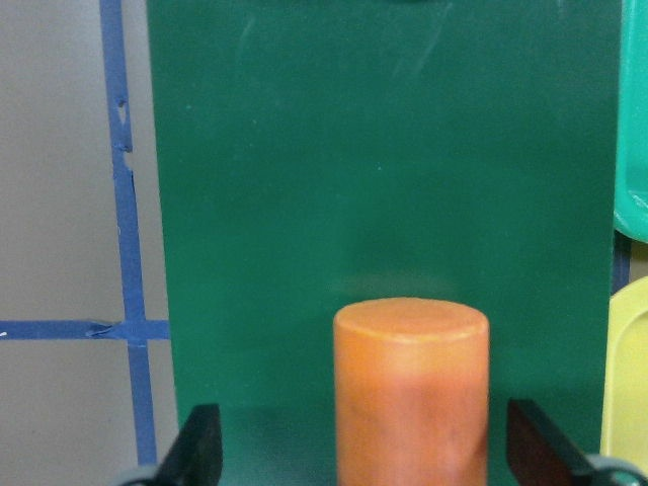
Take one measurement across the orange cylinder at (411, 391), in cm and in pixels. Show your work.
Physical size ≈ 4.5 cm
Opposite edges: (335, 391), (487, 391)
Apparent size = 487 - 335 = 152 px
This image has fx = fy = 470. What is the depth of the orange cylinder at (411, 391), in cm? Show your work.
Depth = focal length * physical size / apparent size = 470 * 4.5 / 152 = 13.9 cm
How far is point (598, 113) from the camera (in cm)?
15.0
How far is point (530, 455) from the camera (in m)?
0.128
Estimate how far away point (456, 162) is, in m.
0.154
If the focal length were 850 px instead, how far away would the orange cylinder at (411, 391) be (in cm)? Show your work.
Depth = focal length * physical size / apparent size = 850 * 4.5 / 152 = 25.2 cm
